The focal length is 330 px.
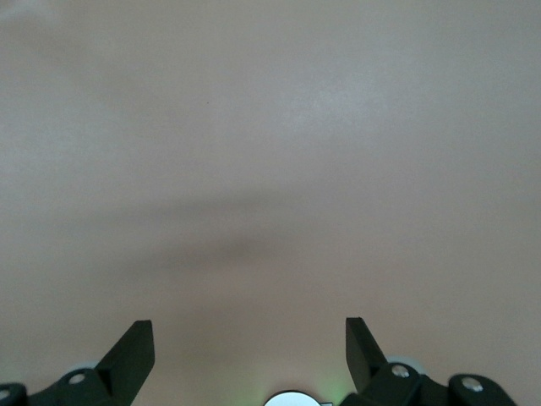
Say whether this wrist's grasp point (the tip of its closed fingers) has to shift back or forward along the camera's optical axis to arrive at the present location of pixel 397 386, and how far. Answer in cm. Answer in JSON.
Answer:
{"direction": "back", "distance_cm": 6.6}

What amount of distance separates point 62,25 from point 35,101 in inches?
6.04

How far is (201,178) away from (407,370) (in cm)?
57.8

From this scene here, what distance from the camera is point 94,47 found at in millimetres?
609

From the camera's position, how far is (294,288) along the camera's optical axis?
26.49 inches

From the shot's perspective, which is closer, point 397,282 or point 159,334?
point 397,282

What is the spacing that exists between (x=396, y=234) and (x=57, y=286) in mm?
720

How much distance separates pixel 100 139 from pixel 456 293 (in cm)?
77.5

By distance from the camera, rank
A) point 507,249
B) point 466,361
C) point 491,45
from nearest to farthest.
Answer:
point 491,45 < point 507,249 < point 466,361

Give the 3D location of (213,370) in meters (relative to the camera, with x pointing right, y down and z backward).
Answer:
(-0.130, 0.366, -0.715)

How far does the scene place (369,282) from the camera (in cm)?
66.3

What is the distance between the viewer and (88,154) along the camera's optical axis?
644 mm

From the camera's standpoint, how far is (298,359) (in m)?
0.701

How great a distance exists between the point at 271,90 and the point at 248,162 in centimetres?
14.2

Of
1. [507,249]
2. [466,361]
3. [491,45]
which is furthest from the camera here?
[466,361]

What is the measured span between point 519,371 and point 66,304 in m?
0.977

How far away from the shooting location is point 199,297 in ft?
2.249

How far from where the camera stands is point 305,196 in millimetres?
639

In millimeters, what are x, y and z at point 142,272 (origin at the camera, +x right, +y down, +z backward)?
(-273, 143, -682)

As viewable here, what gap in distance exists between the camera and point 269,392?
0.719 m

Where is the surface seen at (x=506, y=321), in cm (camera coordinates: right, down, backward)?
(48.0, 24.1, -66.3)

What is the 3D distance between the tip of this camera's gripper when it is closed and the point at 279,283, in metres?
0.520

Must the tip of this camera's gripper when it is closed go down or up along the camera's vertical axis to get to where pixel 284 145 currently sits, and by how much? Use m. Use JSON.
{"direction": "up", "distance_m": 0.171}

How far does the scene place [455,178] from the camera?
2.030 ft

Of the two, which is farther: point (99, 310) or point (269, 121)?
point (99, 310)

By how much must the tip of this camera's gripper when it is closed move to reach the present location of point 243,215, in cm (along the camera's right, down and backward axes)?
(-4.6, -3.8, -48.7)

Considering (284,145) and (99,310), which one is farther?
(99,310)
